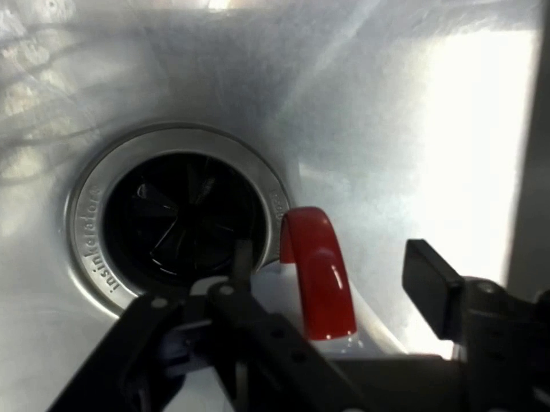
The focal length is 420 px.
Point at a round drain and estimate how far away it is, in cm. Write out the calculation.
Pixel: (181, 193)
Opposite edges: (73, 247), (272, 173)
Apparent size = sqrt((272 - 73)^2 + (247 - 173)^2) = 212 px
Actual size: about 10.8 cm
Depth = focal length * actual size / apparent size = 420 * 10.8 / 212 = 21.4 cm
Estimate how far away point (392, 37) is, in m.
0.195
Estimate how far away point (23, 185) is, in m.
0.204
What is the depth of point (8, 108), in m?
0.191
